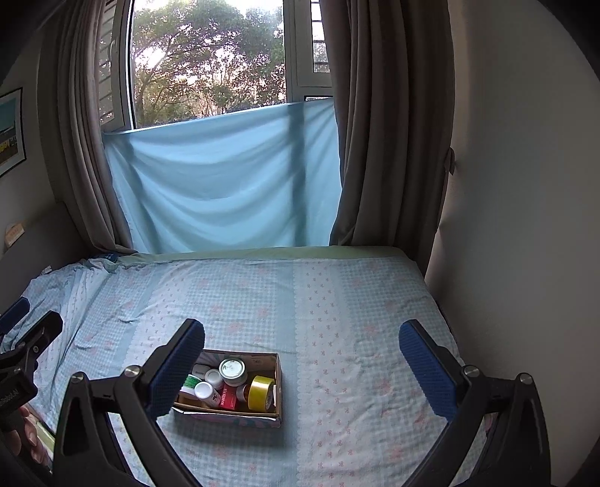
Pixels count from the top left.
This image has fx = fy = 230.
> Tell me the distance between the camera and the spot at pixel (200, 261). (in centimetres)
About 95.8 cm.
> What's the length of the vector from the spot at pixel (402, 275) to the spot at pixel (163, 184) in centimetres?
The distance is about 123.8 cm.
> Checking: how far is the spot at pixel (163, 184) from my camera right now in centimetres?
About 102.7 cm from the camera.
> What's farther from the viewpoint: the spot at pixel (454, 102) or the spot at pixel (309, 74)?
The spot at pixel (309, 74) is further away.
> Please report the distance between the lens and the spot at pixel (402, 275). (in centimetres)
Roughly 85.1 cm.
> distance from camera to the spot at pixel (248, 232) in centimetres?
I'd say 122.0 cm.
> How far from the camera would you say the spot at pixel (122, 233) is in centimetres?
Roughly 107.3 cm.
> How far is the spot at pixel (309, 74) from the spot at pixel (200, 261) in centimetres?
About 96.1 cm, straight-line.
